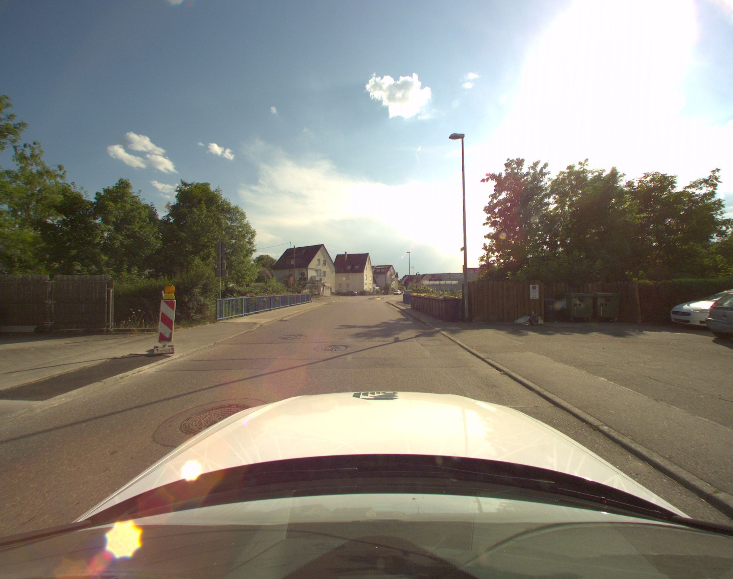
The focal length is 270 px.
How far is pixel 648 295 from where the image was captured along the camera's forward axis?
11290 millimetres

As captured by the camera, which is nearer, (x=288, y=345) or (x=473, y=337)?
(x=288, y=345)

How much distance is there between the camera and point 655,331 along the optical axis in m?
9.51

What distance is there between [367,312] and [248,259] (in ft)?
46.1

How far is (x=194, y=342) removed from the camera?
8193 millimetres

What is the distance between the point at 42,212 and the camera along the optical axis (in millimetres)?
22708

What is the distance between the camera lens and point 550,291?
13579 millimetres

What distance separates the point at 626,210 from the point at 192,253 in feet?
95.8

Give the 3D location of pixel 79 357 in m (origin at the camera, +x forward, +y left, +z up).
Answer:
(6.35, 6.77, -1.59)

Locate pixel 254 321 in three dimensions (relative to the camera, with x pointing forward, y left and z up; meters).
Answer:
(12.60, 5.38, -1.54)

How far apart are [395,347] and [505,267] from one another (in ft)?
59.9

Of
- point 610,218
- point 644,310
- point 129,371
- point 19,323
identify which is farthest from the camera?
point 610,218

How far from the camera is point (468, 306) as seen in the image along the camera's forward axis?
42.2 ft

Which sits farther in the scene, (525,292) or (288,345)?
(525,292)

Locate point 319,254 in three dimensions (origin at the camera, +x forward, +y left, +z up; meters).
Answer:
(63.91, 12.23, 7.70)

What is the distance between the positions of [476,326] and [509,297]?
8.12 feet

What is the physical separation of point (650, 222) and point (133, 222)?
3525 centimetres

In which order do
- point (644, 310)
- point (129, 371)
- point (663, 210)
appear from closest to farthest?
1. point (129, 371)
2. point (644, 310)
3. point (663, 210)

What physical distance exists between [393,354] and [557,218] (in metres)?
21.2

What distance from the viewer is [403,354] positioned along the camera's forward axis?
6700 mm

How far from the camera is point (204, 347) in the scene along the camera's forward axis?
25.1 feet

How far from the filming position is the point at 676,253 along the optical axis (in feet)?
63.1

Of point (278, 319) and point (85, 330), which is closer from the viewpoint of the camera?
point (85, 330)
